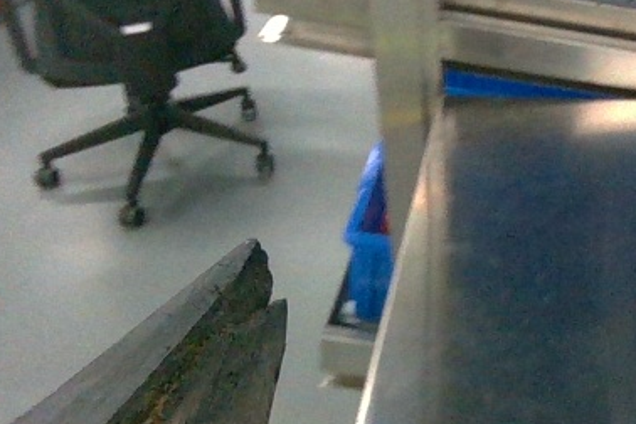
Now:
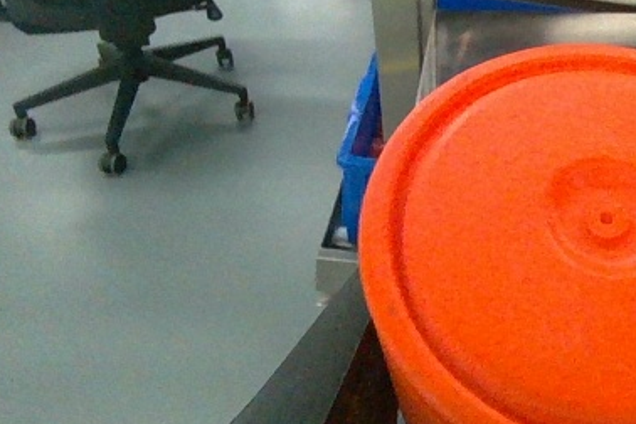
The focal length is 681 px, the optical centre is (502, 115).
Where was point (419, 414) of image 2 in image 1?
on the gripper
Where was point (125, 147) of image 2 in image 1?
[145, 199]
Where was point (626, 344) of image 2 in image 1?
out of view
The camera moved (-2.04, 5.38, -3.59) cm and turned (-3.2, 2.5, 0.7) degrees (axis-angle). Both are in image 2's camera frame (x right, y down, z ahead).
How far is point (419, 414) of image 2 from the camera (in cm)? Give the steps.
In image 1: it moves with the camera, so can't triangulate
Depth: about 6.6 cm
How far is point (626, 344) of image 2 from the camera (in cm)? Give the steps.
In image 1: out of view, so can't triangulate
Depth: about 6.2 cm
